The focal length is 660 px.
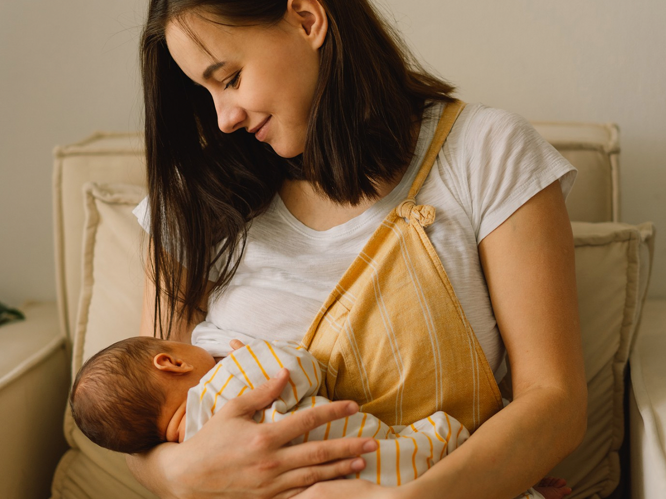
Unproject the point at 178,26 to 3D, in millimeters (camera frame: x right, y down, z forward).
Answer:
(-226, -326, 970)

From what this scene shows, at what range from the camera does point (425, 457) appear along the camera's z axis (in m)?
0.88

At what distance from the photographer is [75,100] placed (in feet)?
5.64

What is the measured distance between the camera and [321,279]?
1083 millimetres

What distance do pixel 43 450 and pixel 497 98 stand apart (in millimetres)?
1261

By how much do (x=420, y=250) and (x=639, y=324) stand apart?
1.85 feet

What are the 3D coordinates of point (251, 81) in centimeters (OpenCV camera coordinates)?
(-12, -24, 96)

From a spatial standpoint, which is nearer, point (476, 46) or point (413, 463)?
point (413, 463)

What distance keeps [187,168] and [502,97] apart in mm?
781

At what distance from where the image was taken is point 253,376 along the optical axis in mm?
950

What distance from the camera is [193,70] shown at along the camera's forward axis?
98 cm

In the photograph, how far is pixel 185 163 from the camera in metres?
1.18

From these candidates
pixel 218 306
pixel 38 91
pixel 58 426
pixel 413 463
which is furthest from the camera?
pixel 38 91

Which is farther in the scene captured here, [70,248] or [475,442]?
[70,248]

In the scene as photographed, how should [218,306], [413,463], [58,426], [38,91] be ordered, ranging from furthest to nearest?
1. [38,91]
2. [58,426]
3. [218,306]
4. [413,463]

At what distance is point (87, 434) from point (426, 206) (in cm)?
62

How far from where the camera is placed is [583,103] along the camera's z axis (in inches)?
59.8

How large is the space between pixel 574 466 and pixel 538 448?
1.17 feet

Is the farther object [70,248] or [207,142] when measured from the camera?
[70,248]

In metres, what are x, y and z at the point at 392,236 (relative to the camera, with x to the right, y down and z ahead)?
(0.09, -0.02, 1.01)

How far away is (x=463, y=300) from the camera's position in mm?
991

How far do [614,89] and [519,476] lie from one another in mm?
972

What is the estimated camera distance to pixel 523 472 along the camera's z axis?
89 centimetres
